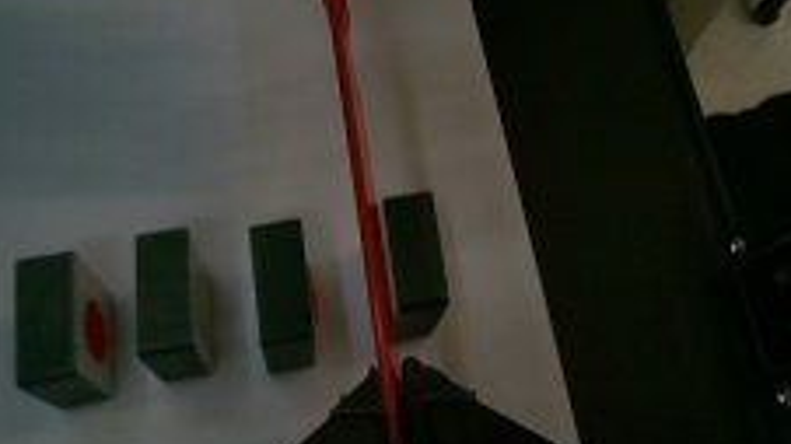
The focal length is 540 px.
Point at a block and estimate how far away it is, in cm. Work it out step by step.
Pixel: (61, 312)
Opposite edges: (15, 330), (110, 330)
Size in the image = 110 - 15 = 95 px
True size ≈ 3.4 cm
Depth = focal length × true size / size in the image = 540 × 3.4 / 95 = 19.3 cm
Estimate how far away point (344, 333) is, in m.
0.228
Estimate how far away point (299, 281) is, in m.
0.190
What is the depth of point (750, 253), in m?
0.247
